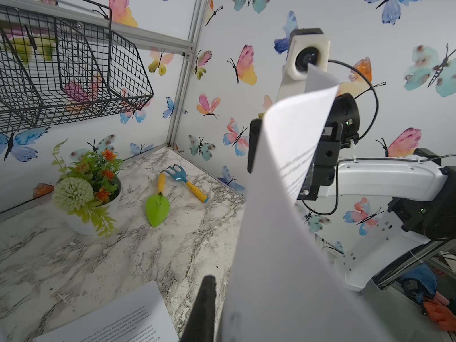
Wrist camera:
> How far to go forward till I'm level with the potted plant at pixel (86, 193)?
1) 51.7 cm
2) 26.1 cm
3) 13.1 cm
2
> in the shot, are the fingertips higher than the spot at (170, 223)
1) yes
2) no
2
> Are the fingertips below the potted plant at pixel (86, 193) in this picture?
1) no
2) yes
2
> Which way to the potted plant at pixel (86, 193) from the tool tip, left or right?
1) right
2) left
2
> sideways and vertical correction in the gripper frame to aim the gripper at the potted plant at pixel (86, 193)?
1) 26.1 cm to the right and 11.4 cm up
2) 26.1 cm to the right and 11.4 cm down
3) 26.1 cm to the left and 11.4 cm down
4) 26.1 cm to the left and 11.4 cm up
3
